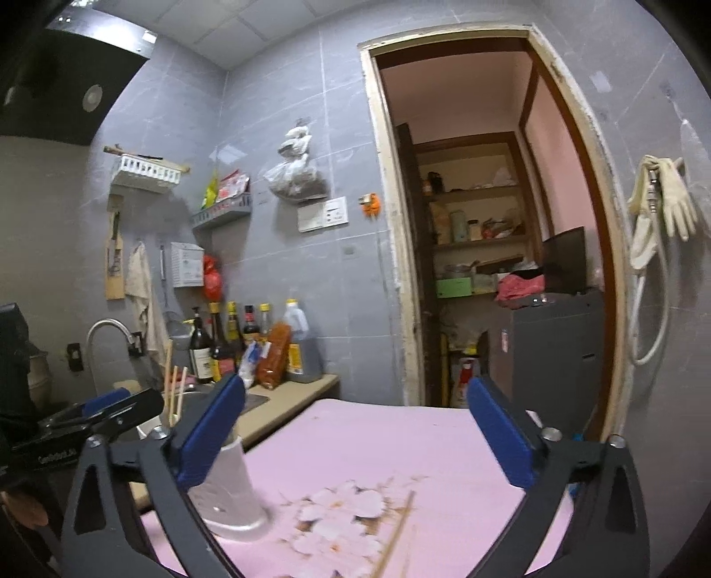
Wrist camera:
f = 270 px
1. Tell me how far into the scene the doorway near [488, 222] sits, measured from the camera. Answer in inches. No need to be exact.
Roughly 71 inches from the viewpoint.
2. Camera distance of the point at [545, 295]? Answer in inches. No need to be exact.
Roughly 47 inches.
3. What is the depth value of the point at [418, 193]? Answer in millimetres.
About 1722 millimetres.
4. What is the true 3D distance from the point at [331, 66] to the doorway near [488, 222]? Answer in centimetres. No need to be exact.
My estimate is 153 centimetres.
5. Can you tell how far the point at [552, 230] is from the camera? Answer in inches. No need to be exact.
Its depth is about 56 inches.
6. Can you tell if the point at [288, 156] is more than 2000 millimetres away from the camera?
no
